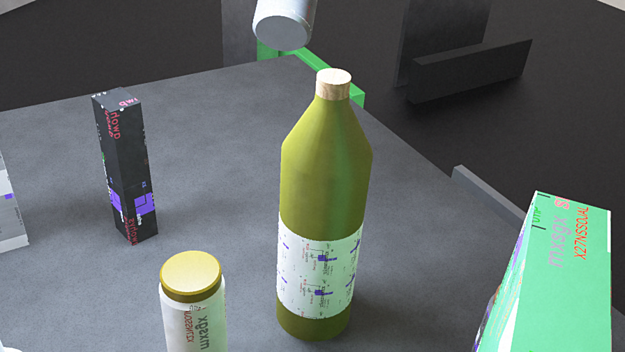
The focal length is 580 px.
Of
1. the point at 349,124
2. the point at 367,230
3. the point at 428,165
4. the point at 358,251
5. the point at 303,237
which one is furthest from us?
the point at 428,165

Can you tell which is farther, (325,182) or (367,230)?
(367,230)

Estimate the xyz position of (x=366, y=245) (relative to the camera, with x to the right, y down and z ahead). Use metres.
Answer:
(0.074, 0.095, 0.787)

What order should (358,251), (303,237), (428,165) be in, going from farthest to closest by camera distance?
(428,165)
(358,251)
(303,237)

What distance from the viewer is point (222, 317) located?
558 mm

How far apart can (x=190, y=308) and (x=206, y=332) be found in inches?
1.53

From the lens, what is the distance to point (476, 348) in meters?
0.598

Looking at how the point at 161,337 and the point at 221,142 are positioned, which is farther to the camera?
the point at 221,142

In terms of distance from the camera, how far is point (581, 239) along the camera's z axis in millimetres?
389

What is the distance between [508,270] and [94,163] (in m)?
0.670

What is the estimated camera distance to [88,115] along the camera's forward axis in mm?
1011

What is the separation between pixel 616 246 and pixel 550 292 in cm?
215.0

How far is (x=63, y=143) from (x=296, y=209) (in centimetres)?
55.9

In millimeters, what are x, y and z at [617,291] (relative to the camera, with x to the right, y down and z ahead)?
(1078, 408, 2032)

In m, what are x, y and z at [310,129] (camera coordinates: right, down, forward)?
(-0.002, -0.042, 0.516)

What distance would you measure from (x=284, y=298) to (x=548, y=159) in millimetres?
2356

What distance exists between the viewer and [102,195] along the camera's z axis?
0.839m

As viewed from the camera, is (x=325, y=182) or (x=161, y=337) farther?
(x=161, y=337)

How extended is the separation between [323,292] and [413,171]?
0.386 m

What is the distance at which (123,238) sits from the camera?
77.0 centimetres

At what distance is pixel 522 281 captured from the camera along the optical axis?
355 millimetres

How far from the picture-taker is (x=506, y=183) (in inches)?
99.06

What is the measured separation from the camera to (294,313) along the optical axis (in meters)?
0.635
